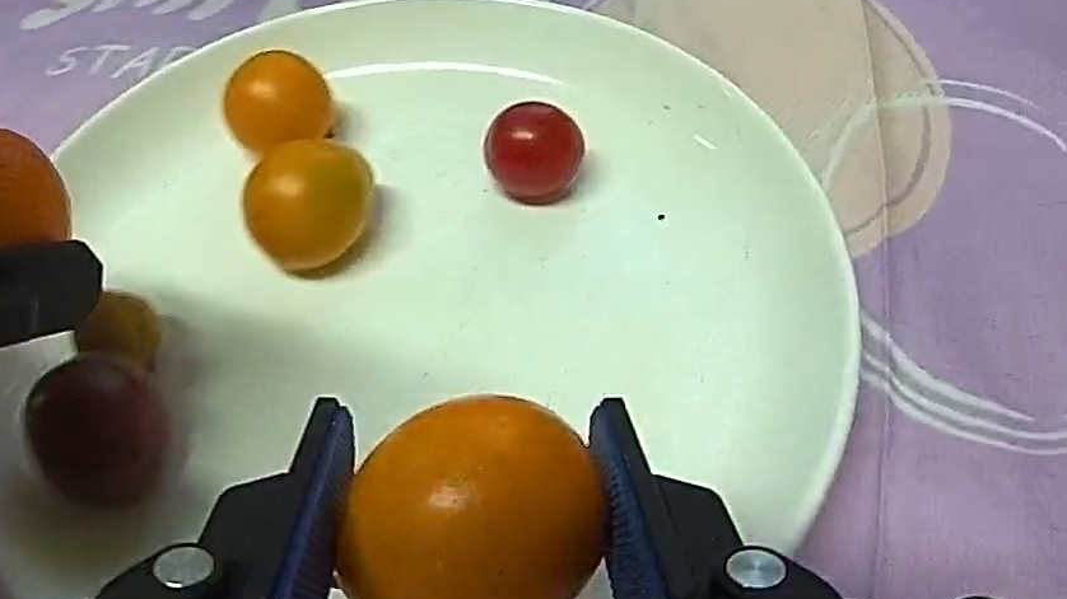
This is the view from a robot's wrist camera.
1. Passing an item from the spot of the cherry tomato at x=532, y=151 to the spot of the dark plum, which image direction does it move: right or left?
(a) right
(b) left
b
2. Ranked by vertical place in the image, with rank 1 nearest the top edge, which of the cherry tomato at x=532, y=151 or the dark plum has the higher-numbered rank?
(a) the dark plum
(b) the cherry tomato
a
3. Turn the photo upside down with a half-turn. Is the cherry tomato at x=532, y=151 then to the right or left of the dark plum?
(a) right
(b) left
b
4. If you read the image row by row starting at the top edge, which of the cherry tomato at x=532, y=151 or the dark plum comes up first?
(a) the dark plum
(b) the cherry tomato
b
